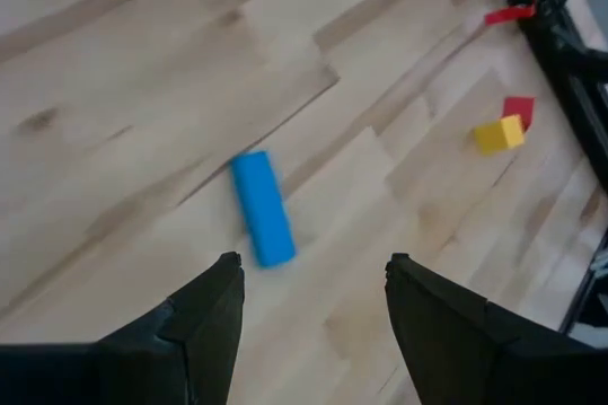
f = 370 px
<question>Which fits the blank to make this false, farther from or closer to: 'the blue block near (255, 181) is ___ the camera than the yellow block near (499, 135)'?</question>
<answer>Farther from.</answer>
<question>Which way, left or right, should you tell someone standing behind the camera and facing the same way to turn so the yellow block near (499, 135) is straight ahead?</question>
<answer>Right.</answer>
<question>Suppose a depth-based mist overlay is applied to the picture. Which of the blue block near (255, 181) or the red block near (519, 105) would be hidden less by the mist?</question>
<answer>The blue block.</answer>
<question>Starting from the middle of the photo, should the arm slide left or right to avoid the yellow block near (499, 135)?</question>
<answer>Left.</answer>
<question>Which side of the gripper, right or left, faces toward the red block near (519, 105) in the camera image?</question>
<answer>Right.</answer>
<question>Which way would a fan aimed from the blue block near (255, 181) at the red block near (519, 105) push the air, right or left as seen by the camera?</question>
<answer>Right.</answer>
